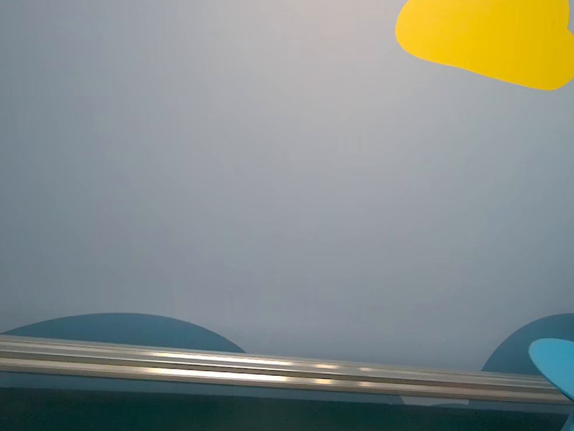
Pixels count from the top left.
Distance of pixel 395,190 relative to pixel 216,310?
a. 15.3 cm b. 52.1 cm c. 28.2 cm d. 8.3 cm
c. 28.2 cm
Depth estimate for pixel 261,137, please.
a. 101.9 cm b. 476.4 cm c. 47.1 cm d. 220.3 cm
c. 47.1 cm
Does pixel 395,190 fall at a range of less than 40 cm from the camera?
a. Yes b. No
b. No
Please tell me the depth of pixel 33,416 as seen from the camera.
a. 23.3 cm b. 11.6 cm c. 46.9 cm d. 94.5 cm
c. 46.9 cm
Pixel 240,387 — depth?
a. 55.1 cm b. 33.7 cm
a. 55.1 cm
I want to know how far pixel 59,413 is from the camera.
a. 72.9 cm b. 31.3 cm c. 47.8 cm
c. 47.8 cm
